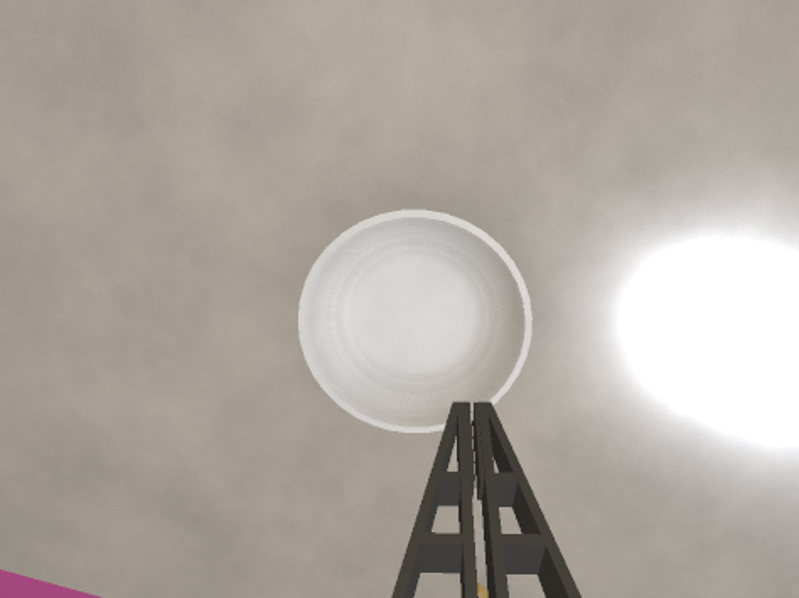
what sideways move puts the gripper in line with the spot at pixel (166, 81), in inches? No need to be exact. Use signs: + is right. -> -5
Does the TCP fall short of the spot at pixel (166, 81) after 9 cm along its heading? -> Yes.
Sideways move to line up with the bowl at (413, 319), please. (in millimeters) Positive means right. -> -21
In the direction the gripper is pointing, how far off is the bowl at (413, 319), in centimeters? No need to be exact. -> 9
